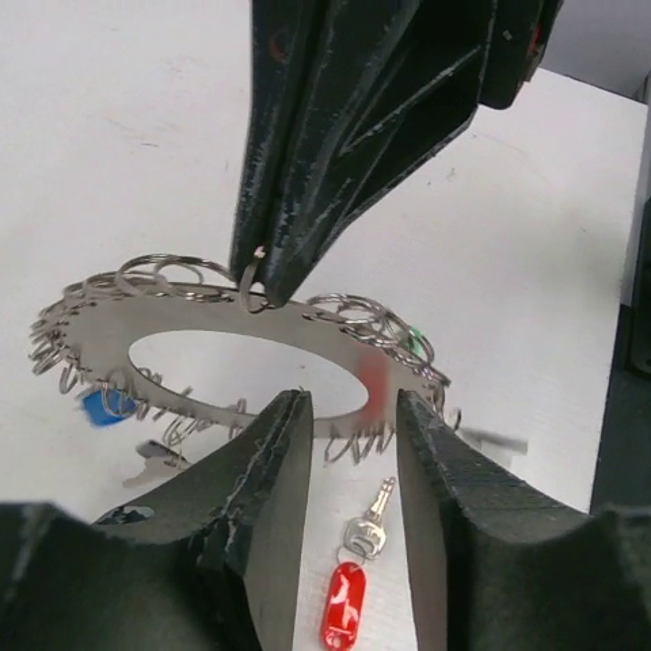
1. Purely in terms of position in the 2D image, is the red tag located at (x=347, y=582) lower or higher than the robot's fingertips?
Lower
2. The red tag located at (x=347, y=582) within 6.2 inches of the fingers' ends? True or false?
False
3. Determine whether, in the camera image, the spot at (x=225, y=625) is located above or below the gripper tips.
Below
